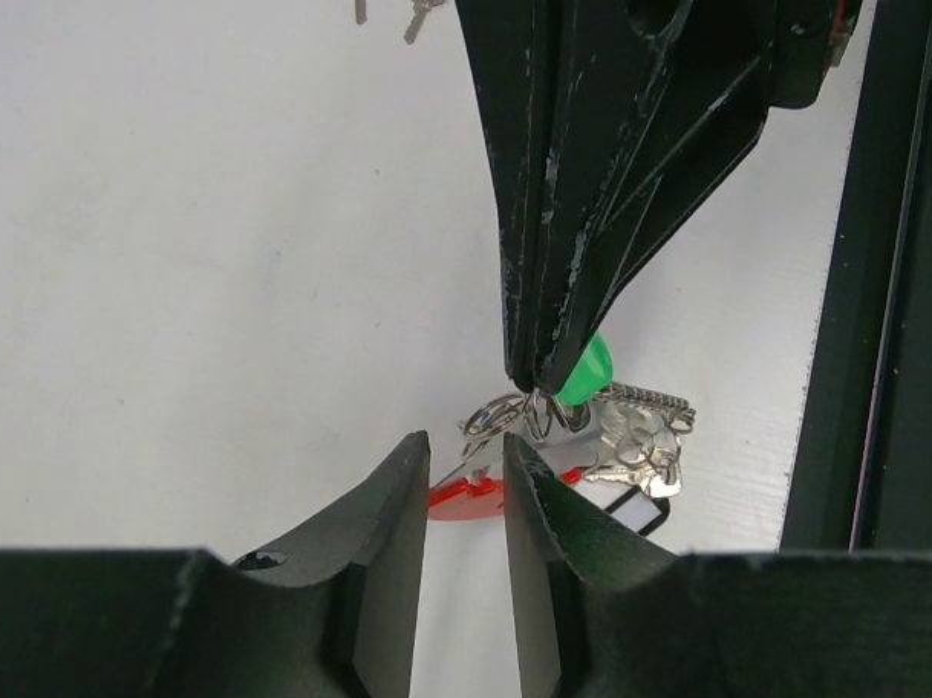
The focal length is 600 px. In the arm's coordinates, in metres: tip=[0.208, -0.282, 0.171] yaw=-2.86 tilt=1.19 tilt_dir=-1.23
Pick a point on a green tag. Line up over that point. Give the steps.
Green tag: pixel (594, 368)
Spot straight below the gripper: (508, 505)
Error right in the picture ≈ 0.034 m
Error up in the picture ≈ 0.020 m
Picture right, in the arm's axes = (cos(yaw), sin(yaw)) = (cos(-2.86), sin(-2.86)) = (-0.961, -0.278)
Picture up, in the arm's axes = (-sin(yaw), cos(yaw)) = (0.278, -0.961)
Move = error right × picture right + error up × picture up = 0.034 × (-0.961, -0.278) + 0.020 × (0.278, -0.961) = (-0.027, -0.029) m
Target = tip + move = (0.208, -0.282) + (-0.027, -0.029) = (0.181, -0.311) m
Distance to move = √((-0.027)² + (-0.029)²) = 0.040 m
Lined up before the move (within 0.02 m)? 0.040 ≥ 0.02, so no
